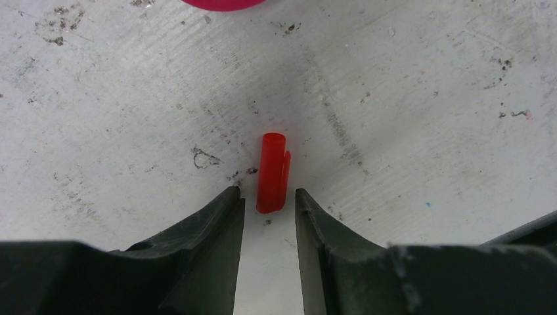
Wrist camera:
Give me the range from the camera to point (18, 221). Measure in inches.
approximately 6.0 inches
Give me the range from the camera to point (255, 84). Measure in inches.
approximately 5.0 inches
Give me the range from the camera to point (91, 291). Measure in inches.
approximately 1.4 inches
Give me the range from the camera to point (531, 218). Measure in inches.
approximately 6.8 inches
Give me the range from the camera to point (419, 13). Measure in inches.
approximately 4.6 inches
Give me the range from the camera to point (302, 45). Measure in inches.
approximately 4.7 inches
